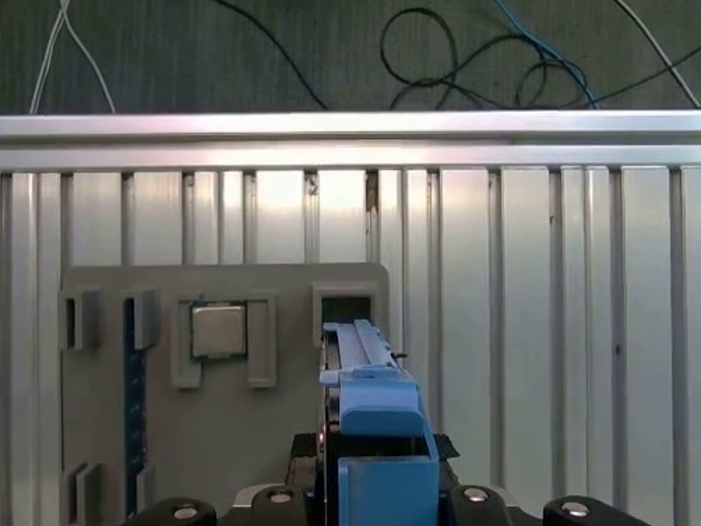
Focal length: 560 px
The front-to-back separation from the spot at 682,198 back to the spot at 136,27 is 81 cm.
The distance separating the spot at 59,339 and the spot at 518,7 is roughly 120 cm.
In the comparison between the spot at 518,7 and the spot at 256,221, the closer to the camera is the spot at 256,221.
The distance from the camera to the spot at 443,402 is 36 cm.
Measured from the camera, the spot at 113,222 is 36 cm away.
